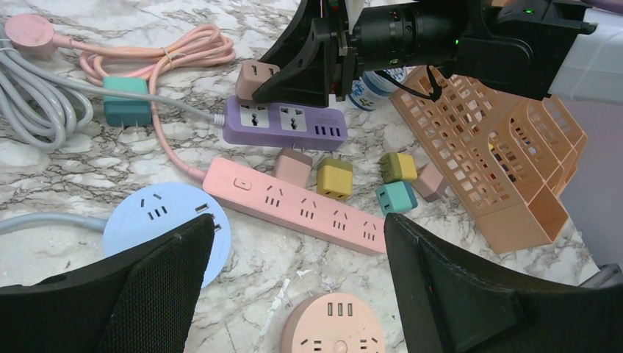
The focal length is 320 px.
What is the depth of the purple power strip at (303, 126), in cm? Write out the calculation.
Real size: about 15.9 cm
Edge pixels: (225, 119), (347, 131)
Size in the image = sqrt((347 - 225)^2 + (131 - 119)^2) = 123 px
Depth = focal length * real size / size in the image = 320 * 15.9 / 123 = 41.4 cm
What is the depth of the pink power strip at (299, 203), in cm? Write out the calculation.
Real size: about 4.7 cm
Edge pixels: (290, 228), (305, 189)
Size in the image = sqrt((305 - 290)^2 + (228 - 189)^2) = 42 px
Depth = focal length * real size / size in the image = 320 * 4.7 / 42 = 35.8 cm
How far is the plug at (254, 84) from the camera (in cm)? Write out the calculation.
Real size: about 4.0 cm
Edge pixels: (250, 100), (261, 63)
Size in the image = sqrt((261 - 250)^2 + (100 - 63)^2) = 39 px
Depth = focal length * real size / size in the image = 320 * 4.0 / 39 = 32.8 cm
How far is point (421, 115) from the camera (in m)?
0.515
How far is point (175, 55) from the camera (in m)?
0.363
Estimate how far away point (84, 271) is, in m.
0.080
